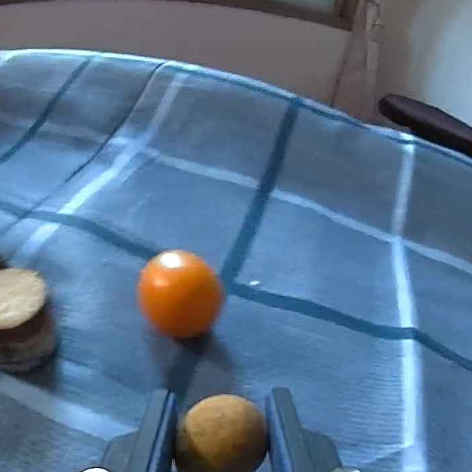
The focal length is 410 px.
Determine the physical width of the orange at 180,293. [mm]
Answer:
39
the orange at 180,293 vs the small tan round fruit at 221,441, which is further away
Answer:
orange
